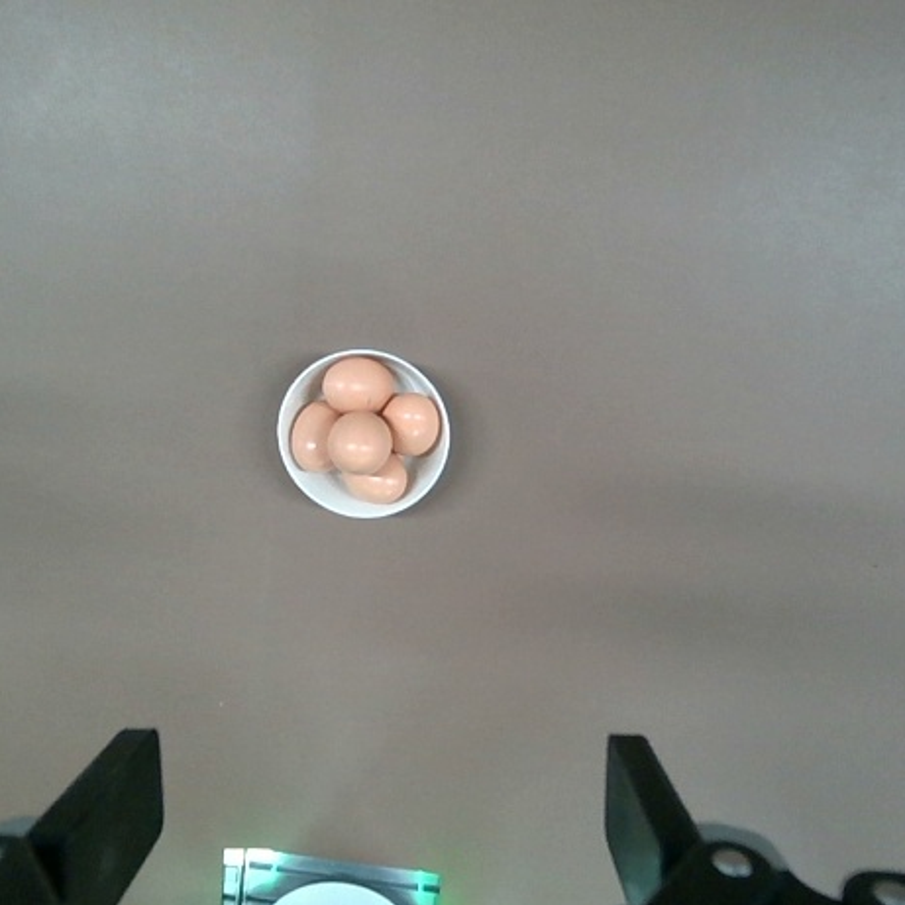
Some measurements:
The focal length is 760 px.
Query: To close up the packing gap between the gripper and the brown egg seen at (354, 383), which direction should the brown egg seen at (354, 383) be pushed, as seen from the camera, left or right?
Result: right
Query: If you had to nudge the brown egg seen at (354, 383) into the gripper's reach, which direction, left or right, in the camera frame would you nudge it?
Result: right
